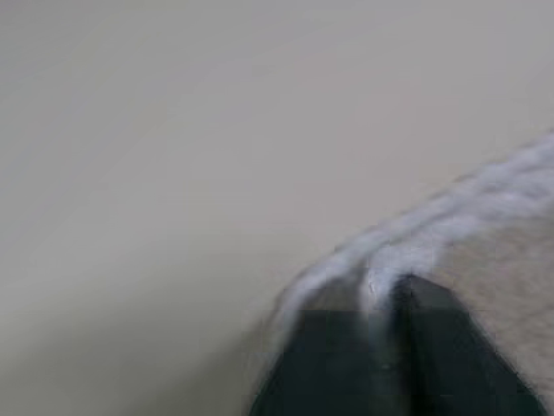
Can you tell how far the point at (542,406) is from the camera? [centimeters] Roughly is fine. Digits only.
6
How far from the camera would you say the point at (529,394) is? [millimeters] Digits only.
62
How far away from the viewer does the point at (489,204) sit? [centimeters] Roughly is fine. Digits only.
11
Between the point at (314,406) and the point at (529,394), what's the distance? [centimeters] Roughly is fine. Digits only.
3
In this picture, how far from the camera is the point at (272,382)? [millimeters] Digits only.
67
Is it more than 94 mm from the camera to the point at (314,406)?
nope
